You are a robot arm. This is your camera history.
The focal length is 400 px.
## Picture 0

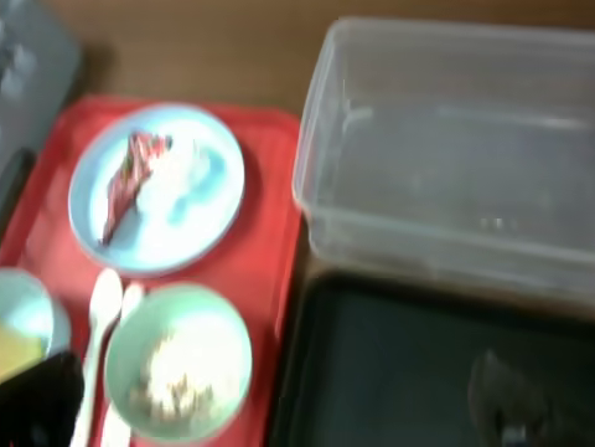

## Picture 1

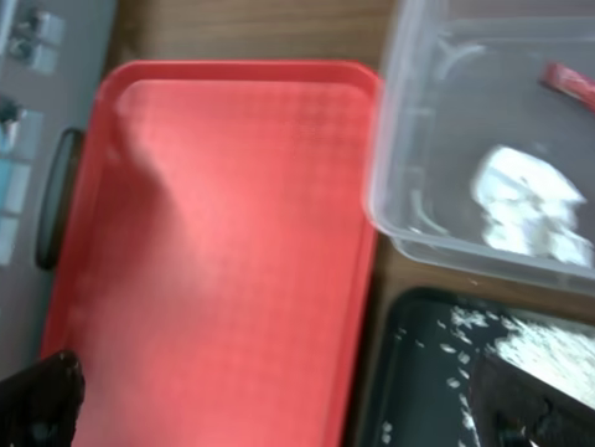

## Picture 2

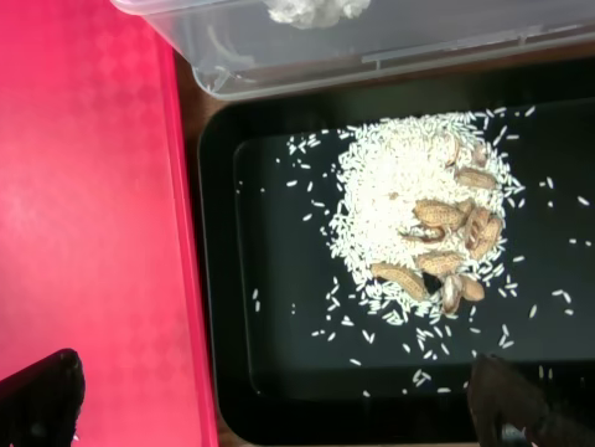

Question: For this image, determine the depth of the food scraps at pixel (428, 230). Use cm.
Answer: The depth is 23.8 centimetres.

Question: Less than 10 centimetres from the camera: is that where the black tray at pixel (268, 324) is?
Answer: No.

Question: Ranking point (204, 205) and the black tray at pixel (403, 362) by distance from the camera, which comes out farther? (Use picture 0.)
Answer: It's point (204, 205).

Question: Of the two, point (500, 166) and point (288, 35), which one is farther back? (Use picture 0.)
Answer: Point (288, 35) is further away.

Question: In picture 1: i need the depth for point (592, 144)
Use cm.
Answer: It's 28.6 centimetres away.

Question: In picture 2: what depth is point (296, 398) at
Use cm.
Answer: Somewhere near 24.6 centimetres.

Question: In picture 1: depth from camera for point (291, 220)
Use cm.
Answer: Looks like 33.8 centimetres.

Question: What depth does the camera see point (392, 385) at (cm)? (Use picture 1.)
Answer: It's about 29.9 centimetres away.

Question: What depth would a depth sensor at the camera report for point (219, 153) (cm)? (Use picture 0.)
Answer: About 41.1 centimetres from the camera.

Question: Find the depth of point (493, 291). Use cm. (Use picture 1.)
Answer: I'd say 29.0 centimetres.

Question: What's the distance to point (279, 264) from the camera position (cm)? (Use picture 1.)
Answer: Approximately 33.6 centimetres.

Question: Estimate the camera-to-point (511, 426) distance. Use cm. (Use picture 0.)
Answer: The camera is 8.1 centimetres from point (511, 426).

